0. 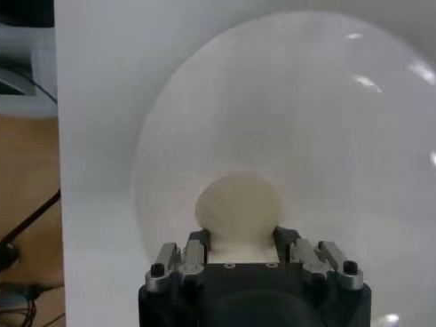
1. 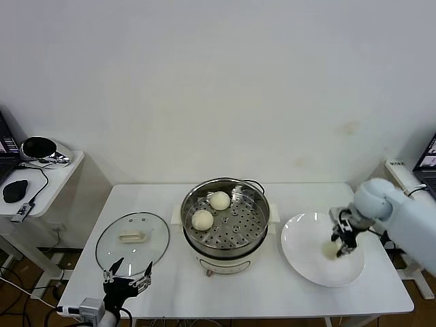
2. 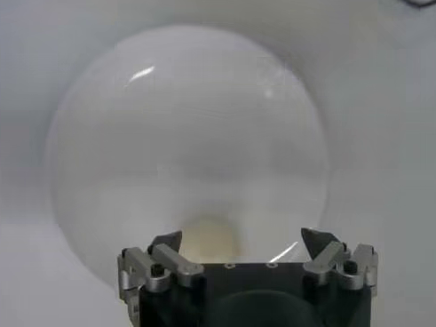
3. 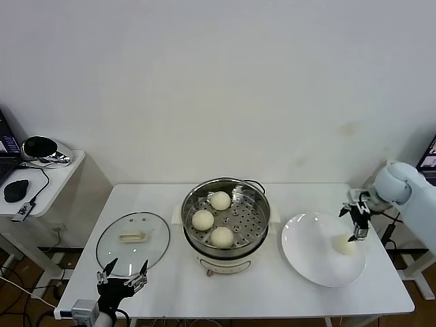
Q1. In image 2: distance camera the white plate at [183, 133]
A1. 34.1 centimeters

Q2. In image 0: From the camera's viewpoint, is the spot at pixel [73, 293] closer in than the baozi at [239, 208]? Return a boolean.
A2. false

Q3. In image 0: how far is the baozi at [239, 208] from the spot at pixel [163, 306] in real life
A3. 11.0 centimeters

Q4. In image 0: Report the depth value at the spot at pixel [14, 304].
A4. 102.8 centimeters

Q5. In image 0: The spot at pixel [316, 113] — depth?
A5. 27.1 centimeters

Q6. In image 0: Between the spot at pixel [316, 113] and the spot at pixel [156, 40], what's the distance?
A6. 16.2 centimeters

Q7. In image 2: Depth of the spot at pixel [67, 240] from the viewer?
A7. 31.9 centimeters

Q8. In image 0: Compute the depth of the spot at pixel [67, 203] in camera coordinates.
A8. 28.3 centimeters

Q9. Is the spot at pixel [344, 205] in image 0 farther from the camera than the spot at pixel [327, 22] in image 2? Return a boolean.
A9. false

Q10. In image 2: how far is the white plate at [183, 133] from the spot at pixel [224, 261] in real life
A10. 16.1 centimeters

